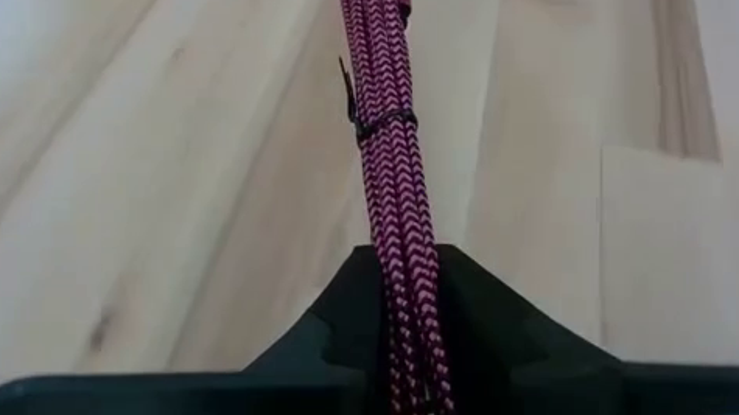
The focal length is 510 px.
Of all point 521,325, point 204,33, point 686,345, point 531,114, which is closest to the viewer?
point 521,325

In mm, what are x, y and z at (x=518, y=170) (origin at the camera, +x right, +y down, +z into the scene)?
(52, -13, 176)

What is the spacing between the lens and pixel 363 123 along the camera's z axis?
0.383 ft

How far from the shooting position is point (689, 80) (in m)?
0.196

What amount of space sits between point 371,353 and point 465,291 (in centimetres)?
2.5

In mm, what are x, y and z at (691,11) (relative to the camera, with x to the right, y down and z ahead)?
(139, -85, 216)

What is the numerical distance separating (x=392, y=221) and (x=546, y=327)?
39 millimetres

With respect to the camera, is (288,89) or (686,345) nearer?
(686,345)

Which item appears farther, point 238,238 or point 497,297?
point 238,238

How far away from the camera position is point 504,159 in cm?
17.8

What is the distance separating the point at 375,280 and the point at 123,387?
5.6cm

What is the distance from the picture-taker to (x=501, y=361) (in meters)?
0.066

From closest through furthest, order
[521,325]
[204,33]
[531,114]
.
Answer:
[521,325]
[531,114]
[204,33]

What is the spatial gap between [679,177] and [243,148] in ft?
0.500

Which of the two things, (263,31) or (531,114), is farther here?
(263,31)

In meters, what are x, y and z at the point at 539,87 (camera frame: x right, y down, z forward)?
(0.065, -0.046, 0.194)

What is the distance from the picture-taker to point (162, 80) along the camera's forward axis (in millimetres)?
196

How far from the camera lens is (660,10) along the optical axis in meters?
0.216

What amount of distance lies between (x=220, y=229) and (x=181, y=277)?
0.019m

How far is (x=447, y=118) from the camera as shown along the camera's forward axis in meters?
0.186

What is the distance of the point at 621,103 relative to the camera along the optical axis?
19.1 cm

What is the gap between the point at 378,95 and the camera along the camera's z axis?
0.380ft
